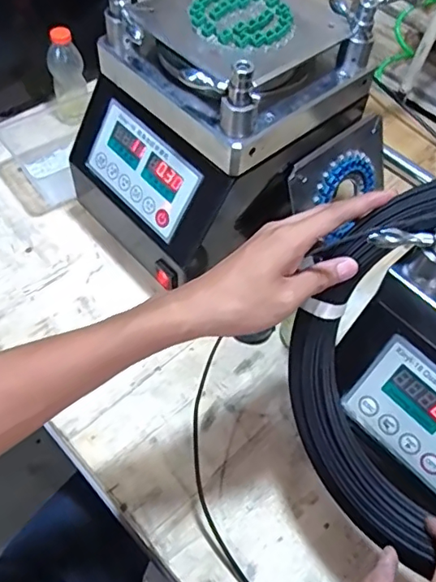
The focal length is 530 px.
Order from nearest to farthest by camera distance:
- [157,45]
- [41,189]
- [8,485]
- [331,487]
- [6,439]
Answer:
[6,439] < [331,487] < [157,45] < [41,189] < [8,485]

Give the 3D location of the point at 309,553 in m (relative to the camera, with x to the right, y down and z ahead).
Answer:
(0.088, 0.251, 0.517)

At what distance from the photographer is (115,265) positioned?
694 millimetres

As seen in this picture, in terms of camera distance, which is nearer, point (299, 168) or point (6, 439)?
point (6, 439)

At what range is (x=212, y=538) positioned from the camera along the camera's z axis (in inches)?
20.42

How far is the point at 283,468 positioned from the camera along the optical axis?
0.558m

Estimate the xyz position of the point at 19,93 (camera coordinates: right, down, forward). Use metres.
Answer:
(-0.330, -0.328, 0.882)

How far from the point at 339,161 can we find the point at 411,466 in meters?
0.347

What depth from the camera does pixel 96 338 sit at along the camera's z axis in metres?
0.368

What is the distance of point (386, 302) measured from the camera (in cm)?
43.7

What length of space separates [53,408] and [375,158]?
19.55 inches

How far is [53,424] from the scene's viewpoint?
0.567 metres

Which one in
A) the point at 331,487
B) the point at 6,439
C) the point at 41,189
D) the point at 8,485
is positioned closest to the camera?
the point at 6,439

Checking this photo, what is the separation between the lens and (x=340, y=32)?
20.72 inches

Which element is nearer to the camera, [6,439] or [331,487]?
[6,439]

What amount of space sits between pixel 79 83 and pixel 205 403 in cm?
51.4

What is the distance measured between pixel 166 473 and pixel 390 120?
0.666 meters

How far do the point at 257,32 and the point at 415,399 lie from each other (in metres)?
0.373

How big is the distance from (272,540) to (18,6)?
80.2 centimetres

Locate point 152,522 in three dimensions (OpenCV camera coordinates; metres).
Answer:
(-0.063, 0.223, 0.526)

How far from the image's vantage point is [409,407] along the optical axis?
44.0cm

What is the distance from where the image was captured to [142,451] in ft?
1.837

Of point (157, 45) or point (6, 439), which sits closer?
point (6, 439)
